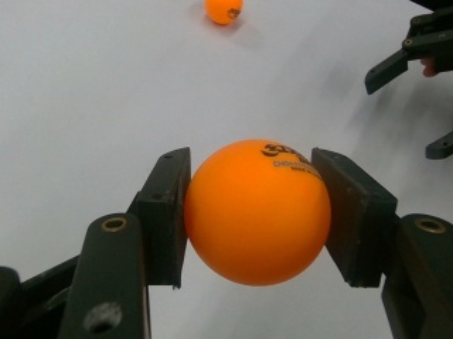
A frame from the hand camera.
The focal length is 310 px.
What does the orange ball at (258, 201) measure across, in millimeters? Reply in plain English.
The true width of the orange ball at (258, 201) is 41 millimeters.

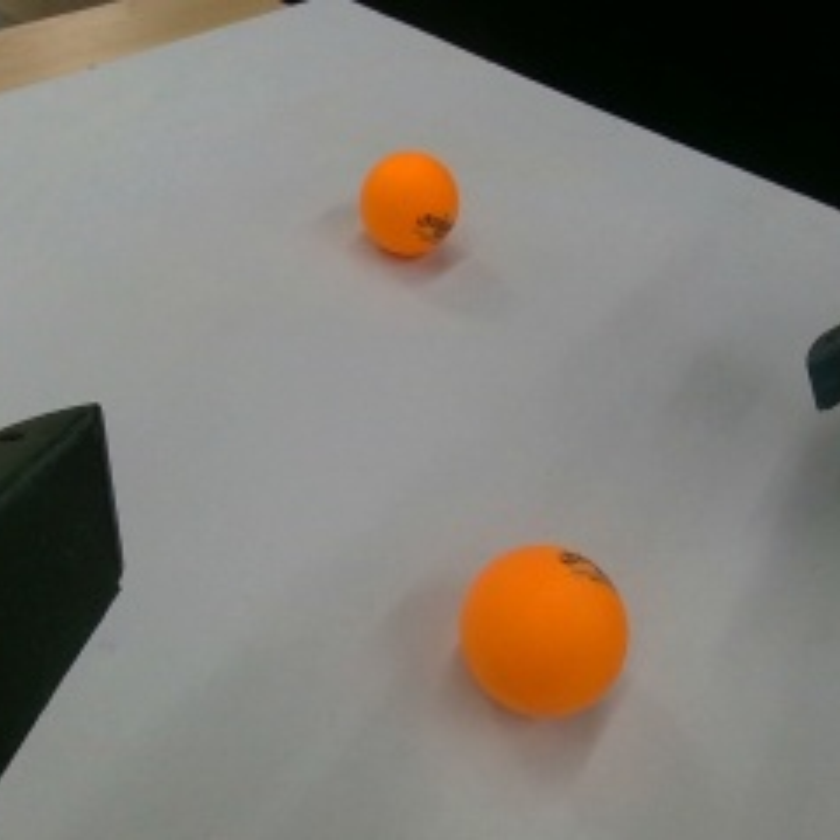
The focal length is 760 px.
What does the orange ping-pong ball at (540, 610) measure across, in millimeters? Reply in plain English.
The true width of the orange ping-pong ball at (540, 610) is 37 millimeters.

